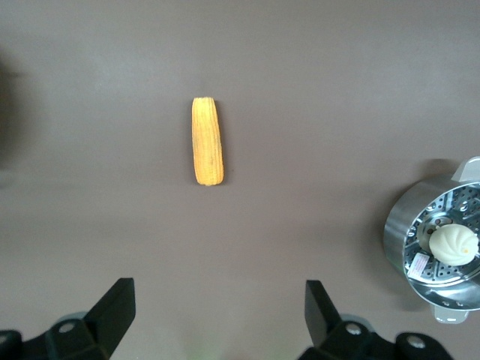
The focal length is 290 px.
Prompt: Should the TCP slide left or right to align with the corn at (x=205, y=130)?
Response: Left.

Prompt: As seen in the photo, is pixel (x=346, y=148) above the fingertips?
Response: Yes.

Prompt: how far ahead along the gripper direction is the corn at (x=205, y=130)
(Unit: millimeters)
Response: 344 mm.

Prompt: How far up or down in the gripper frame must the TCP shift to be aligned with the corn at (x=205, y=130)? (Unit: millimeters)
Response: 106 mm up.

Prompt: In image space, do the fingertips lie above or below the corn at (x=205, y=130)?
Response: Below.

